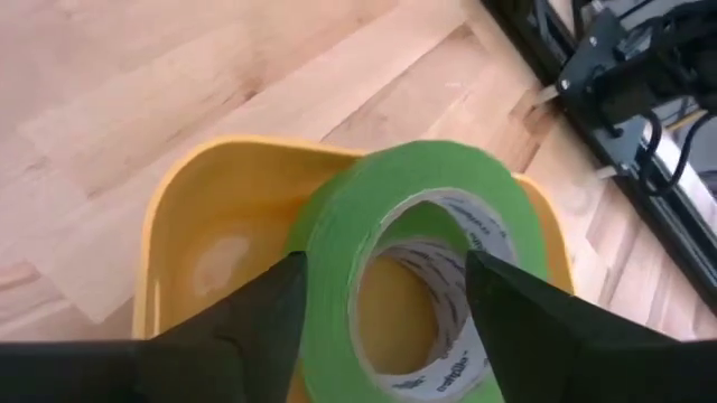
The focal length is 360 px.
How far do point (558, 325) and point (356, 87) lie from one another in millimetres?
227

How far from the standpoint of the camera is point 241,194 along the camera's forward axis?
0.166 metres

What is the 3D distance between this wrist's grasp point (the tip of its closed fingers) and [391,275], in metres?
0.122

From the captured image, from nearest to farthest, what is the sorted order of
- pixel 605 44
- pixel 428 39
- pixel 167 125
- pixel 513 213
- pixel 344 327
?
pixel 344 327 → pixel 513 213 → pixel 167 125 → pixel 428 39 → pixel 605 44

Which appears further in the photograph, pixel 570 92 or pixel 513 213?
pixel 570 92

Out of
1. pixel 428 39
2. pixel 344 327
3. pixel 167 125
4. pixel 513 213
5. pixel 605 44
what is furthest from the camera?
pixel 605 44

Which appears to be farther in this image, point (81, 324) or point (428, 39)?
point (428, 39)

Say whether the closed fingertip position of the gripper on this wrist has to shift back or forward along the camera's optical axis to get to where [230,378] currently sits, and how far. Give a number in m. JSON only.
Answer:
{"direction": "back", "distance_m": 0.054}

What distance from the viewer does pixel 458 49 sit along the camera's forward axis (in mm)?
328

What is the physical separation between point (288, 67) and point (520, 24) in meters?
0.254

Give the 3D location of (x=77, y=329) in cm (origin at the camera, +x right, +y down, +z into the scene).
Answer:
(-11.9, 5.4, 15.3)

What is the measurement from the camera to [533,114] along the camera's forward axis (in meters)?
0.359

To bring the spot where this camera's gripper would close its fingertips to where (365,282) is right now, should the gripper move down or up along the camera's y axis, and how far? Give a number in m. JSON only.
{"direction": "down", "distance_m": 0.029}

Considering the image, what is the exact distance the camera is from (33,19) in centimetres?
17.6

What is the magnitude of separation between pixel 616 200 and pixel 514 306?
404 mm

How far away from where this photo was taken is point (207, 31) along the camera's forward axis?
21.8 cm

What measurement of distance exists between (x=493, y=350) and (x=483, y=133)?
25.9cm

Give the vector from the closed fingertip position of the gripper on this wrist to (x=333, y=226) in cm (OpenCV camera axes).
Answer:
(-1.8, -1.1, 0.9)

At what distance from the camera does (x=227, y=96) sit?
0.698 feet

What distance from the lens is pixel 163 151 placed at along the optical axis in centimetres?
18.8

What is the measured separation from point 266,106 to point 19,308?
152mm

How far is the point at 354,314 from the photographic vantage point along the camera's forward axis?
120 millimetres

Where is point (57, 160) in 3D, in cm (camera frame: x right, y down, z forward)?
(-13.8, -2.0, 16.6)

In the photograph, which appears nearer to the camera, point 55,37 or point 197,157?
point 197,157

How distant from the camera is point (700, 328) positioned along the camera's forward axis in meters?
0.406

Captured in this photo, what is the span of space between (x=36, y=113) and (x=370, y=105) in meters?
0.188

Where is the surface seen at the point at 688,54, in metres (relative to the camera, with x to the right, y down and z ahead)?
(0.284, -0.128, 0.306)
